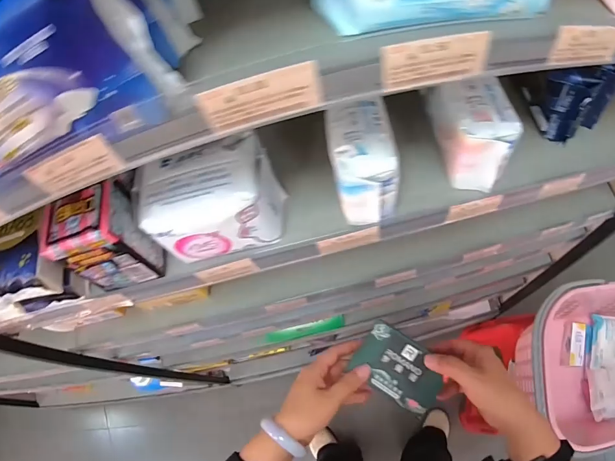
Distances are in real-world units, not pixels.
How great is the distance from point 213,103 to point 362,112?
0.154 metres

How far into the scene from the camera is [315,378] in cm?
39.8

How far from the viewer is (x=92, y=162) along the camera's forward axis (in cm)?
18.8

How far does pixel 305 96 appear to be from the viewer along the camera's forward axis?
0.606 feet

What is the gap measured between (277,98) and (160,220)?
165mm

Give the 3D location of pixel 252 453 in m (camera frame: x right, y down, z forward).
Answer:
(-0.059, 0.219, 0.349)

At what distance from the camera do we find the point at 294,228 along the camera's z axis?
1.184ft

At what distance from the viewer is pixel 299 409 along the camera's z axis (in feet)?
1.226

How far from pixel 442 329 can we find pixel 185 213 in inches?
42.01

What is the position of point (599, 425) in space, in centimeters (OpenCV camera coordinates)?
(60.1, 41.1, 59.4)

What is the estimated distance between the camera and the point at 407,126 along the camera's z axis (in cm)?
38.4

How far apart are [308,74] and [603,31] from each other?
6.82 inches

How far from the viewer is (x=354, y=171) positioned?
28.5cm

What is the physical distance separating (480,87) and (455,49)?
0.500 ft

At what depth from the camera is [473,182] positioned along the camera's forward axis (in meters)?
0.335

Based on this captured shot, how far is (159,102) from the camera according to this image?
17.1 centimetres

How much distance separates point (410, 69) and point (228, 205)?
16.9 cm

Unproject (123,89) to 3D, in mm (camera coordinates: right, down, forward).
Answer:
(-83, -62, 156)
